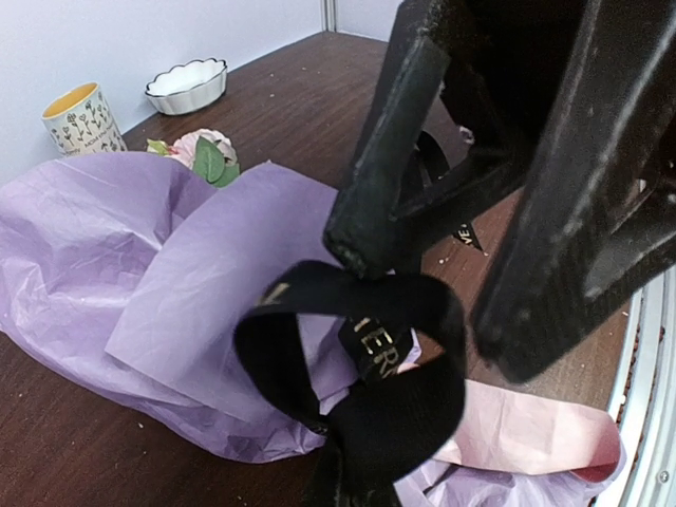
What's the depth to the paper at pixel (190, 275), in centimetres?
The depth is 14.5 centimetres.

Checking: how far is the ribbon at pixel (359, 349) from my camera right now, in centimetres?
Roughly 12.4 centimetres.

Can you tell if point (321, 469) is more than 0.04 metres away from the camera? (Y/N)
Y

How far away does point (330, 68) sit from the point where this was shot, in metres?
Maybe 0.561 metres.

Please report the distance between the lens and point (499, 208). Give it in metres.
Looks like 0.340 metres.

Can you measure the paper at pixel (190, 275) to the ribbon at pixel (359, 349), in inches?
I get 3.1 inches.

